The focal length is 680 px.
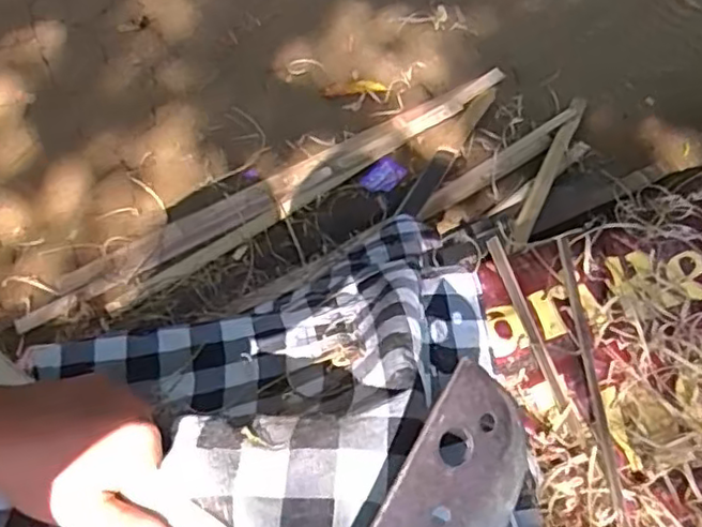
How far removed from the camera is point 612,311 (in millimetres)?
649

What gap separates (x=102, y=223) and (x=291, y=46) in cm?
53.6

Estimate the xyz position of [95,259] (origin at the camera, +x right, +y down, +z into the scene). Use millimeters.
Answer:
(-453, -7, 1229)

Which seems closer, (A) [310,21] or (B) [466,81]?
(B) [466,81]

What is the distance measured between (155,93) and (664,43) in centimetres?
106.1

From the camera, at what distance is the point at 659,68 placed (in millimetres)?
1358

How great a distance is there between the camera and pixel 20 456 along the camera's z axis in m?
0.385

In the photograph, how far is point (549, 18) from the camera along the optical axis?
1.435 metres

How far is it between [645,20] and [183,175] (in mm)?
982

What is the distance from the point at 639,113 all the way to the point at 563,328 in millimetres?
844

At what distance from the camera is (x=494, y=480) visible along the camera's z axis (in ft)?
1.158

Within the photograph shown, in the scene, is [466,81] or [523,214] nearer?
[523,214]

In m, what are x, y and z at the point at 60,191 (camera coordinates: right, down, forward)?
(-0.566, -0.141, 1.352)

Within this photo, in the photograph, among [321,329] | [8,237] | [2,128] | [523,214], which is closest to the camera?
[321,329]

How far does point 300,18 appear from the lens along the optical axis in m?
1.537

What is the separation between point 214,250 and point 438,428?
0.939 m

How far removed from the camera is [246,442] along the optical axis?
416mm

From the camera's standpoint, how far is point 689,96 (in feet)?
4.404

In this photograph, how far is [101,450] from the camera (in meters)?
0.395

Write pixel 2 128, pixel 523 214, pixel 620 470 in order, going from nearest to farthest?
pixel 620 470 → pixel 523 214 → pixel 2 128

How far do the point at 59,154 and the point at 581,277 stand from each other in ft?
3.662

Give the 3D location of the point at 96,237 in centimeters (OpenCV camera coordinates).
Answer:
(-46.0, -4.7, 125.3)

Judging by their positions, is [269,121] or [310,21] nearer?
[269,121]
